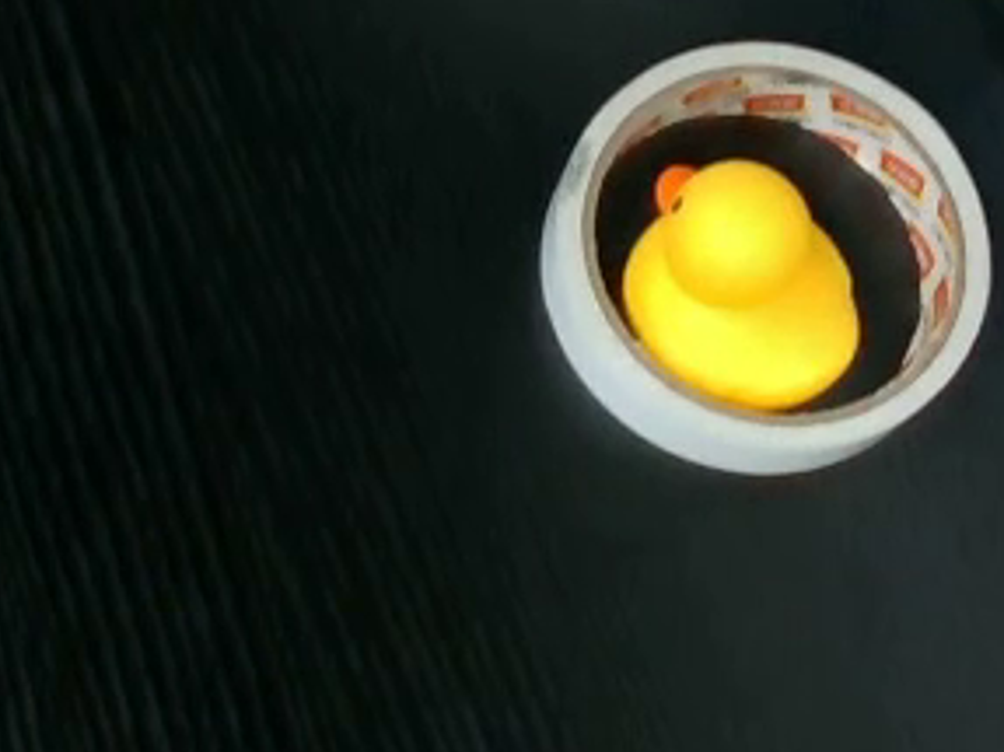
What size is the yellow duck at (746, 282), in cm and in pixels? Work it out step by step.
True span ≈ 5.1 cm
Opposite edges: (639, 239), (860, 328)
Apparent span = √((860 − 639)² + (328 − 239)²) = 238 px
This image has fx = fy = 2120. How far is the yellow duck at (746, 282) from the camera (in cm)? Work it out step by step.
Distance from the camera = focal length × true span ÷ apparent span = 2120 × 5.1 ÷ 238 = 45.4 cm
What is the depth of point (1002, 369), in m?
0.475
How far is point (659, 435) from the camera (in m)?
0.456
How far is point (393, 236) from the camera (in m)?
0.469
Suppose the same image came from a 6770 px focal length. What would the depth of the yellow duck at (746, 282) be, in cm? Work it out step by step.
Distance from the camera = focal length × true span ÷ apparent span = 6770 × 5.1 ÷ 238 = 145.1 cm
